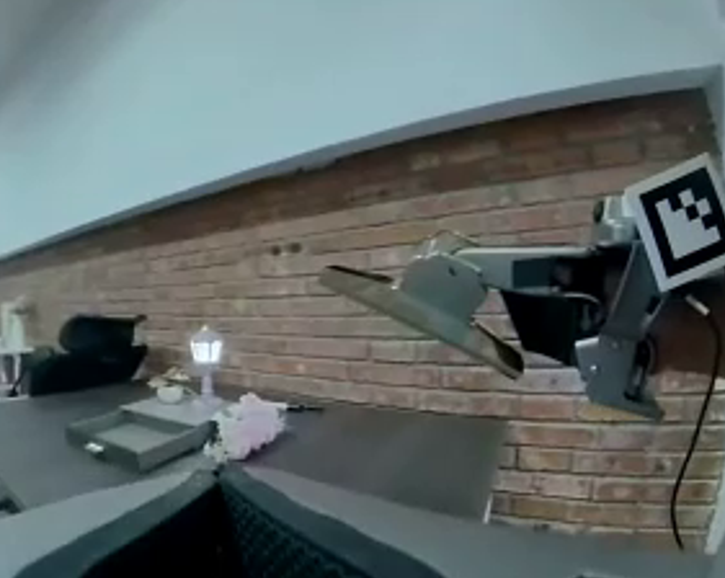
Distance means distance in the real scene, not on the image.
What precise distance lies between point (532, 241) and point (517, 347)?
0.233m

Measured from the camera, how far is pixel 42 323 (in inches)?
71.50

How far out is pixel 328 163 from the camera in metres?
1.097

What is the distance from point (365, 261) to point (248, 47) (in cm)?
73.0

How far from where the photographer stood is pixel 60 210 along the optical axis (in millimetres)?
1489

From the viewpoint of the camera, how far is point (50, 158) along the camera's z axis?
1.550 m

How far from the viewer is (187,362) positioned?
1.308 meters

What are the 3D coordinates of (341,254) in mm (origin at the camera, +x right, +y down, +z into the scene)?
(-54, -95, 1088)

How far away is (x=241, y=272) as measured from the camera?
1221 millimetres

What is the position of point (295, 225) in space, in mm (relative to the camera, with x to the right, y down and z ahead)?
(-190, -187, 1144)

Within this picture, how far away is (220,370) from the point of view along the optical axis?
4.097ft

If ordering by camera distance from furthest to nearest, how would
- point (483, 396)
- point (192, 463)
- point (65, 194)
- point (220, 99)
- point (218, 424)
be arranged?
1. point (65, 194)
2. point (220, 99)
3. point (483, 396)
4. point (218, 424)
5. point (192, 463)

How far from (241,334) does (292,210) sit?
1.411 feet

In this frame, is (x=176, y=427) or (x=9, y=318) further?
(x=9, y=318)

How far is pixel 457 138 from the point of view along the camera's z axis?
0.970m

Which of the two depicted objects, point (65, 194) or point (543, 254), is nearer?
point (543, 254)

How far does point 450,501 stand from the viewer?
0.570m

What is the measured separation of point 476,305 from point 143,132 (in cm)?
140.2

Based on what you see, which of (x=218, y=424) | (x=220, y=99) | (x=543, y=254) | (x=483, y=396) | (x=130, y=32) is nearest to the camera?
(x=543, y=254)

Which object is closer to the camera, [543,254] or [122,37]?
[543,254]

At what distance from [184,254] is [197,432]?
83.2 cm

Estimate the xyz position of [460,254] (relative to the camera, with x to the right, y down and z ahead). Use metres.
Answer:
(0.072, -0.025, 0.302)

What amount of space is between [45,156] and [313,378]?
1.910 metres
